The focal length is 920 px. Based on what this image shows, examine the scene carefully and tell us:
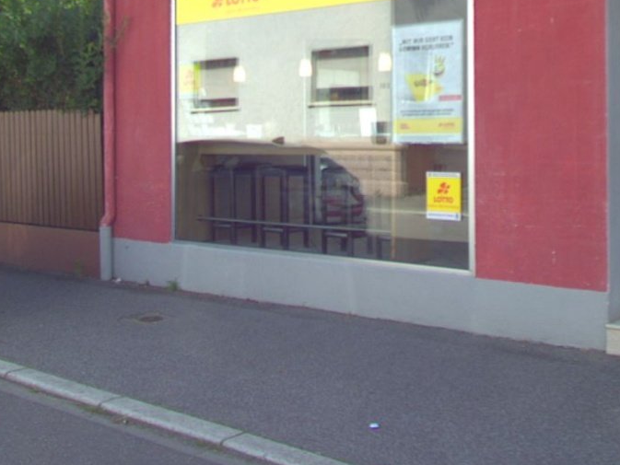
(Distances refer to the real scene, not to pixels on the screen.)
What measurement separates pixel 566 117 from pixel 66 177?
212 inches

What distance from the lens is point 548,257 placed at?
19.9 feet

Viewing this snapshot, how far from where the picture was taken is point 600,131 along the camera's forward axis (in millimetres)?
5800

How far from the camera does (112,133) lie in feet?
28.9

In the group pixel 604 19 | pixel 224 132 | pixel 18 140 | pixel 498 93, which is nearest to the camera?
pixel 604 19

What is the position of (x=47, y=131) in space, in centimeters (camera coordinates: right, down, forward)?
(-278, -104, 959)

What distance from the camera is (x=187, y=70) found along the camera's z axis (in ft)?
27.0

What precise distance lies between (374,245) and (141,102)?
2.55 m

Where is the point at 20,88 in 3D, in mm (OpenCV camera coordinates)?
(-3077, -1487, 9606)

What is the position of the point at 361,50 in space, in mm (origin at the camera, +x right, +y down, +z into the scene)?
(567, -1966, 10046)

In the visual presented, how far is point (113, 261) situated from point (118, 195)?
61 centimetres

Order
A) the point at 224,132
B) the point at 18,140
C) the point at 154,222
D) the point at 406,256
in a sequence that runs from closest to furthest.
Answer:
the point at 406,256, the point at 224,132, the point at 154,222, the point at 18,140

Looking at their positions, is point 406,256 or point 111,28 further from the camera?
point 111,28

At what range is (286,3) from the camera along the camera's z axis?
24.2 feet

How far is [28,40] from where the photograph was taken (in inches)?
342

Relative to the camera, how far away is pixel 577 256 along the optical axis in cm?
597

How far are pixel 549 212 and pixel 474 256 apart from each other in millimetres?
1291

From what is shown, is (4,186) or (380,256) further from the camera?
(4,186)

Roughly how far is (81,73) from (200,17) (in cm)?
150

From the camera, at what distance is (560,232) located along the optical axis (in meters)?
6.02

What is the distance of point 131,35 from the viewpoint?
8.65 m

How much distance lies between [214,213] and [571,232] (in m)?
3.79

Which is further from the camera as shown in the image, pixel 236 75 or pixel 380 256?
pixel 236 75
